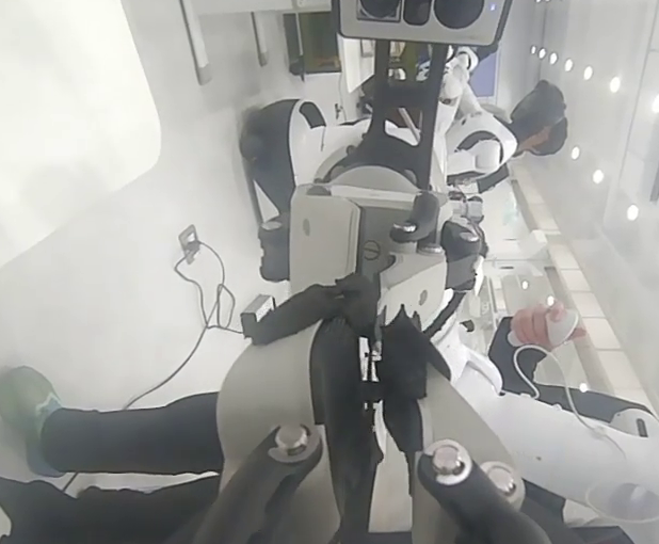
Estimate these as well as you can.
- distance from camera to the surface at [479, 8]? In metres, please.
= 0.177
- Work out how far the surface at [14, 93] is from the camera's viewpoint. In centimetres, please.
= 40.3
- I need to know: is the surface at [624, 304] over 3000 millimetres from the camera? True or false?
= true
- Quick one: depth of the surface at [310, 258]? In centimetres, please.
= 15.4
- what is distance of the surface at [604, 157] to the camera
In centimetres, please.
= 633.2
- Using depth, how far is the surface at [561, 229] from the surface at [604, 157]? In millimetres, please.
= 1065
